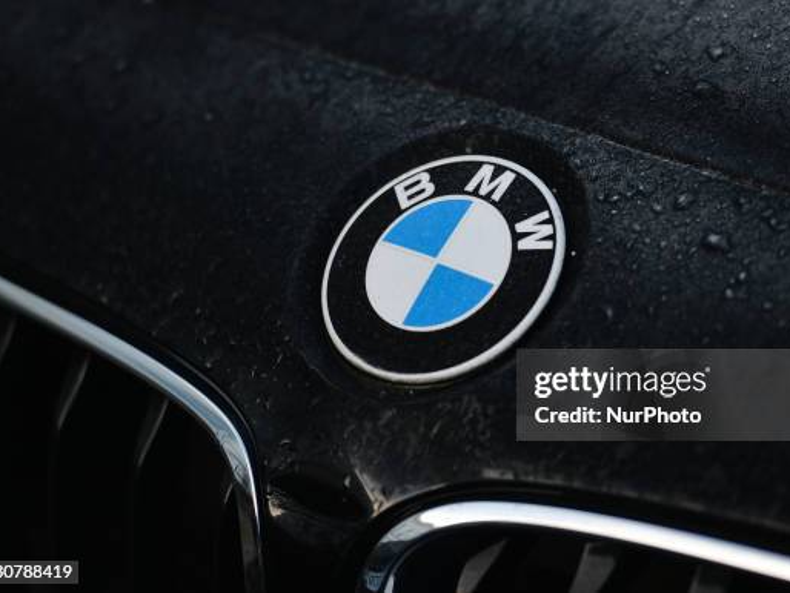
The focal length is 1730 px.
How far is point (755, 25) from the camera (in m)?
0.574
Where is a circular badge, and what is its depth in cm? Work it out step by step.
Location: (441, 269)
Edges: (337, 346), (546, 189)
Apparent span = √((546 - 337)² + (346 - 189)²) = 261 px
Real span ≈ 8.1 cm
Distance = focal length × real span / apparent span = 1730 × 8.1 / 261 = 53.7 cm
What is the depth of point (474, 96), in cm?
58.0
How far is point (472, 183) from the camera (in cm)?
55.0
